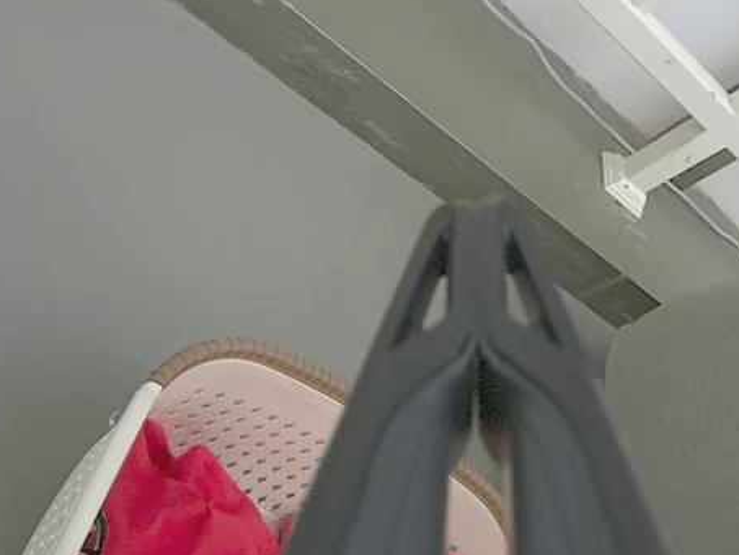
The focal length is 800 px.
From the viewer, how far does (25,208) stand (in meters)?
0.54

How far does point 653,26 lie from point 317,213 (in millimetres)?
403

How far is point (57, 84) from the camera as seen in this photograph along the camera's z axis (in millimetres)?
591

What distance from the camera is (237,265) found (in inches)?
24.79

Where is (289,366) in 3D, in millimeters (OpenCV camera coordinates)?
(-44, 48, 452)

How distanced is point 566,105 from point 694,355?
1.407 feet

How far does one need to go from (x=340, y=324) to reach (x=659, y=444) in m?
0.27

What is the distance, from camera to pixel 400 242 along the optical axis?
76.0 centimetres

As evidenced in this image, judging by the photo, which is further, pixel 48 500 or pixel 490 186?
pixel 490 186

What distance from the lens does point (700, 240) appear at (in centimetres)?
106.7

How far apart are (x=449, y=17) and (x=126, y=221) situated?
46.5cm

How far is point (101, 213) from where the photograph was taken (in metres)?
0.57

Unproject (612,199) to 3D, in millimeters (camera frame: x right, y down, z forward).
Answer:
(293, -94, 941)

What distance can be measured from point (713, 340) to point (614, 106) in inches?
20.34

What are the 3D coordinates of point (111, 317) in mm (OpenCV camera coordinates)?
(-170, 25, 548)

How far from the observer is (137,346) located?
55.0 cm

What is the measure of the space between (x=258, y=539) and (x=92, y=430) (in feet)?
0.41

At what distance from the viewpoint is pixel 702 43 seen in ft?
3.37

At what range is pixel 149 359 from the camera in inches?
21.75
